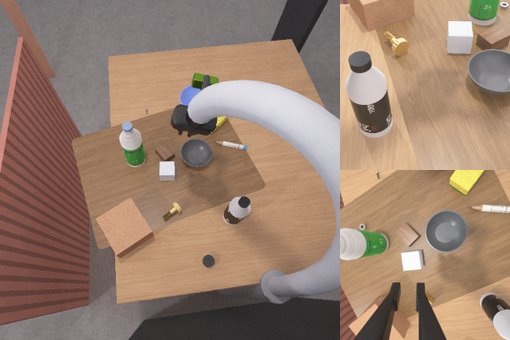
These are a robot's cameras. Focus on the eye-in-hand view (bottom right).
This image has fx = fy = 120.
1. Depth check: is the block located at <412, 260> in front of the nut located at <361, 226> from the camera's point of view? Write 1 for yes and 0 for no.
1
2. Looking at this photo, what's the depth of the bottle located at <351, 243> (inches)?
About 9.4 inches
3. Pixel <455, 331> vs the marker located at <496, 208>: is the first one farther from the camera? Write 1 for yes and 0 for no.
1
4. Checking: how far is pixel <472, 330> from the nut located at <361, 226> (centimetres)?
About 48.6 centimetres
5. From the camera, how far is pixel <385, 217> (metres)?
About 0.392 metres
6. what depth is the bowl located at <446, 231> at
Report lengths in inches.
About 14.6 inches
